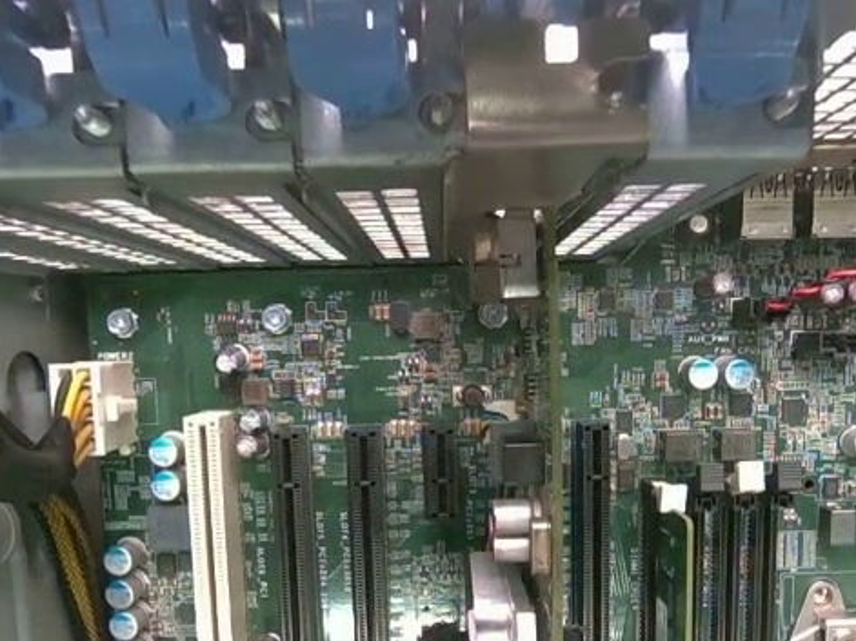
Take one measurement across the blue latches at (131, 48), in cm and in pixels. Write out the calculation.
True span ≈ 1.1 cm
Opposite edges: (93, 62), (191, 28)
Span in pixels = √((191 − 93)² + (62 − 28)²) = 104 px
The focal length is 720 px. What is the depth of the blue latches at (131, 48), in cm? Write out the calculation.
Depth = focal length × true span ÷ span in pixels = 720 × 1.1 ÷ 104 = 7.6 cm
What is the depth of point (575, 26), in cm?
7.7
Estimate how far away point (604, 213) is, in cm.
12.2
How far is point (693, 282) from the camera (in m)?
0.195
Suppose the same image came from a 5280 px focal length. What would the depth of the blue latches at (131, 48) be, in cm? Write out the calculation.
Depth = focal length × true span ÷ span in pixels = 5280 × 1.1 ÷ 104 = 55.8 cm
